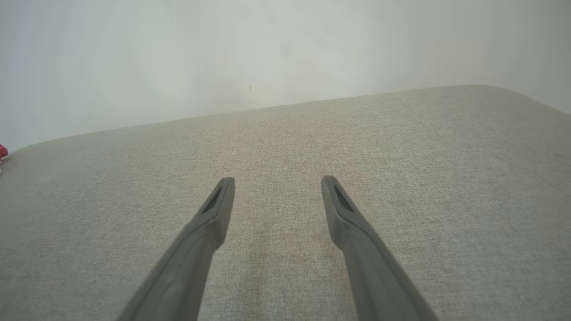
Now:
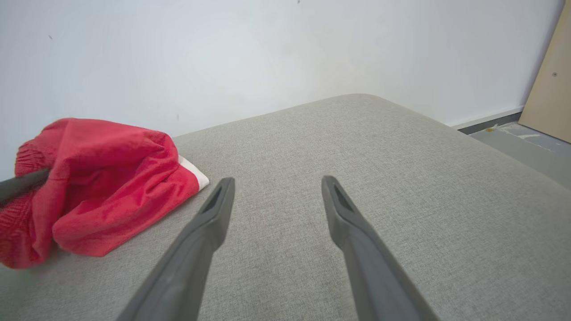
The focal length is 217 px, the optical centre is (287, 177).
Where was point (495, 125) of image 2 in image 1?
out of view
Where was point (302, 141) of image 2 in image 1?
[439, 144]
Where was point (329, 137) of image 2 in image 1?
[484, 145]
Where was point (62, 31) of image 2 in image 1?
out of view
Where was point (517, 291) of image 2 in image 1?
out of view
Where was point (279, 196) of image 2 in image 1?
[426, 235]
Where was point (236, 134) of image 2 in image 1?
[331, 119]
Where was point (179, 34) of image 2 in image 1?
out of view
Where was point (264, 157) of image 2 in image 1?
[383, 159]
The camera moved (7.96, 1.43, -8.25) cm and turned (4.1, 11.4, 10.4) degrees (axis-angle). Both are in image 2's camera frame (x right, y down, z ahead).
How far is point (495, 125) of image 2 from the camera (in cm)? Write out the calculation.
Match in image 1: out of view, so can't triangulate
Estimated depth ≈ 83.5 cm
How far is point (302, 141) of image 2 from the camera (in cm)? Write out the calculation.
Match in image 1: (439, 144)
Lens distortion: small
Without the rotation = (439, 144) rotated by (-4.1, -11.4, -10.4) degrees = (375, 142)
Disparity in x = 375 − 302 = 73 px
Pixels from centre = 375 − 287 = 88 px
Depth = (focal length × move right − pixels from centre × move ahead) ÷ disparity = (217 × 7.96 − 88 × (-8.25)) ÷ 73 = (1727.32 − (-726)) ÷ 73 = 2453.32 ÷ 73 = 33.6 cm
